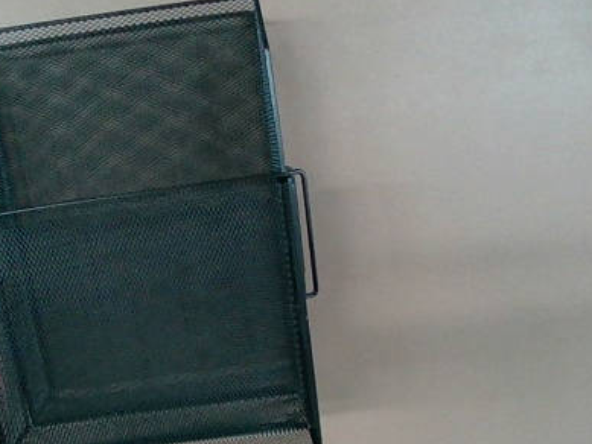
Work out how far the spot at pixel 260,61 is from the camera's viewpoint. 51.7 centimeters
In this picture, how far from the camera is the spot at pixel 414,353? 58.0 centimeters
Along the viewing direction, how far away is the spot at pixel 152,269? 52.9 centimeters
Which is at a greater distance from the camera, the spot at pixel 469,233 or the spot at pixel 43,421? the spot at pixel 469,233
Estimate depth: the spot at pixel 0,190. 49.8 centimeters
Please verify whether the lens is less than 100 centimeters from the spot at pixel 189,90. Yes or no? yes
